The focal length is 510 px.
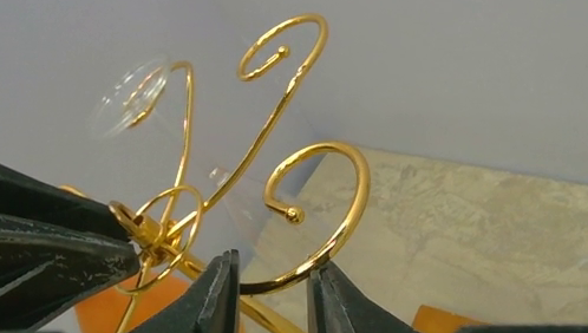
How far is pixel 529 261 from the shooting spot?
0.473m

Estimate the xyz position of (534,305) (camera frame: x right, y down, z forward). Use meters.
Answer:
(0.207, 0.120, 0.445)

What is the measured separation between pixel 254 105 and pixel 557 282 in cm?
42.2

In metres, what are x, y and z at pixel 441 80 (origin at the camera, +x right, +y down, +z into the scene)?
(0.145, -0.085, 0.508)

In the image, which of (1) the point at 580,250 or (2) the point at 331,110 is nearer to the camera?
(1) the point at 580,250

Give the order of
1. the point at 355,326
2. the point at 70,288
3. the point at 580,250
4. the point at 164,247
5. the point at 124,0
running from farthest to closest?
the point at 124,0
the point at 580,250
the point at 164,247
the point at 70,288
the point at 355,326

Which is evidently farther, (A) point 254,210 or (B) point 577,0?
(A) point 254,210

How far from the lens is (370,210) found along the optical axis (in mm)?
628

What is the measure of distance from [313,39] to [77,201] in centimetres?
42.1

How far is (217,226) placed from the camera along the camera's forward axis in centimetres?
69.0

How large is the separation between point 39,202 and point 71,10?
0.398 meters

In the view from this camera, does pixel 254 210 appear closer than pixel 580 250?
No

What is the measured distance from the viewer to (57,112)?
0.539 m

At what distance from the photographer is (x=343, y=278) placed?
121mm

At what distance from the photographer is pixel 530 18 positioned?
39.0 centimetres

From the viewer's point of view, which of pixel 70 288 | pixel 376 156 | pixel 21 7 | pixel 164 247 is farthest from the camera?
pixel 376 156

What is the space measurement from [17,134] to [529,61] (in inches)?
19.34

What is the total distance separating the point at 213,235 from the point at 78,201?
1.564 ft

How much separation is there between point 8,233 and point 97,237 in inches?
1.44

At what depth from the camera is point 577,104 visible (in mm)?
426

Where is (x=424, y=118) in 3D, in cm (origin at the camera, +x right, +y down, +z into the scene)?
(14.6, -5.4, 57.5)

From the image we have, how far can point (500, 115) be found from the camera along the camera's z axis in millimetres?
494

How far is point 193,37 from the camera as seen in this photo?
2.048 ft
